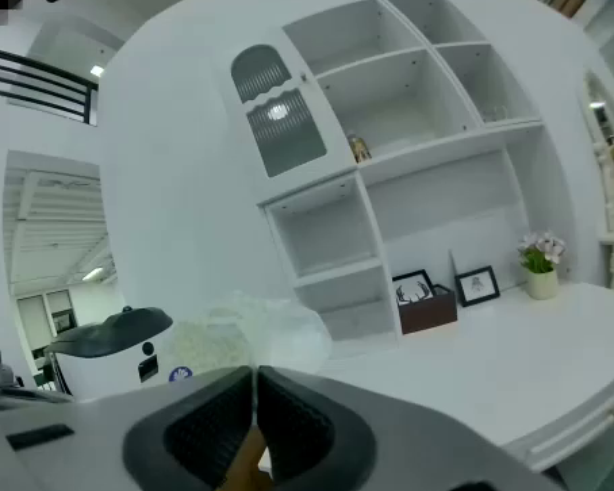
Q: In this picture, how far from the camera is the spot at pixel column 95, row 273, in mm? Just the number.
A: 3199
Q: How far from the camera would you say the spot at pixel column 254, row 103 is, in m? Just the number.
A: 0.588
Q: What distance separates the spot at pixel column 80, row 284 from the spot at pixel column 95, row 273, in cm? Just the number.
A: 115.9
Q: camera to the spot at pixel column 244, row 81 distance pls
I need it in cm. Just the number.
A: 59.6
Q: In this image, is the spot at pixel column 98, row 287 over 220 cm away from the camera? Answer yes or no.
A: yes
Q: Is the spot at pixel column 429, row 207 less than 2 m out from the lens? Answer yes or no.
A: yes
